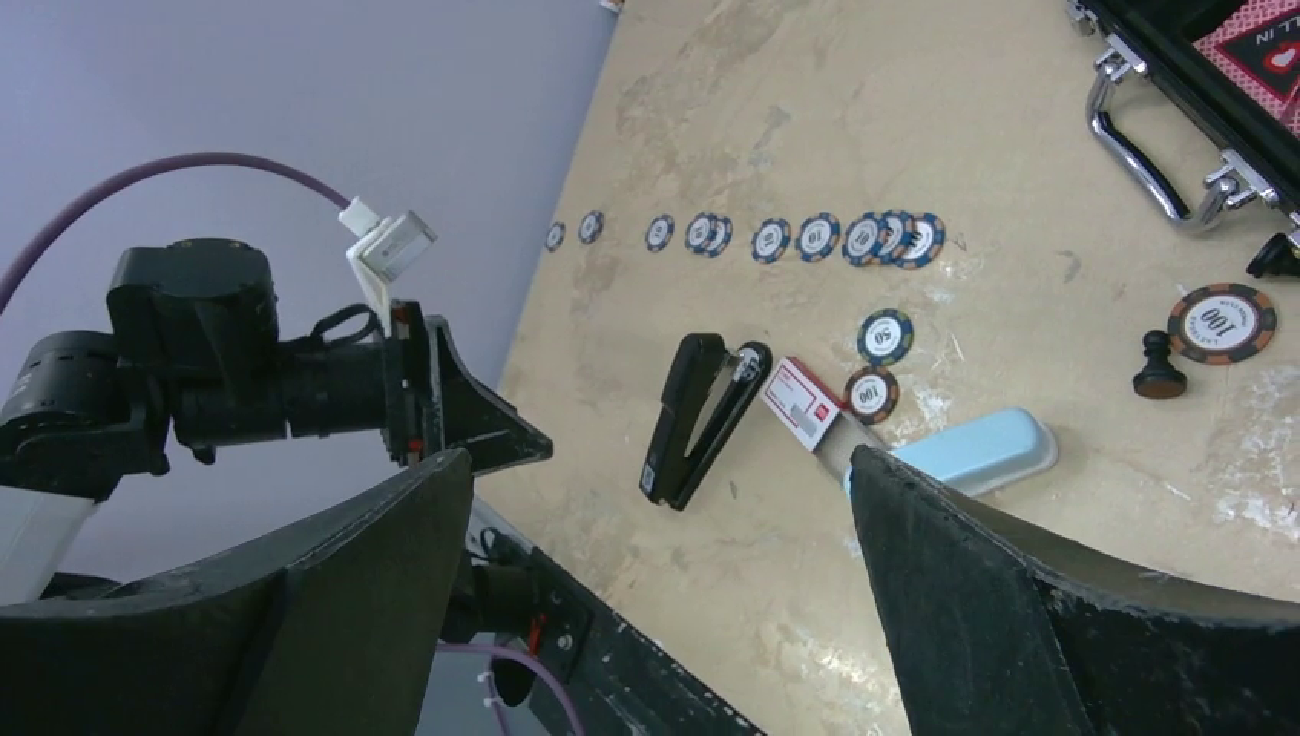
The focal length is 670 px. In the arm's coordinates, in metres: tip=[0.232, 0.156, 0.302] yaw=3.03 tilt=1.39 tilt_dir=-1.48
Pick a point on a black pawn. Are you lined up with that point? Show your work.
Black pawn: pixel (1158, 382)
Spot straight below the gripper: (1098, 618)
Offset right in the picture ≈ 0.061 m
Offset up in the picture ≈ 0.097 m
Picture right, in the arm's axes = (cos(yaw), sin(yaw)) = (cos(3.03), sin(3.03)) = (-0.994, 0.111)
Picture up, in the arm's axes = (-sin(yaw), cos(yaw)) = (-0.111, -0.994)
Move = offset right * picture right + offset up * picture up = 0.061 * (-0.994, 0.111) + 0.097 * (-0.111, -0.994) = (-0.071, -0.090) m
New position = tip + move = (0.232, 0.156) + (-0.071, -0.090) = (0.161, 0.066) m
Length of the move = sqrt((-0.071)^2 + (-0.090)^2) = 0.115 m
Lined up (within 0.02 m)? 0.115 >= 0.02, so no
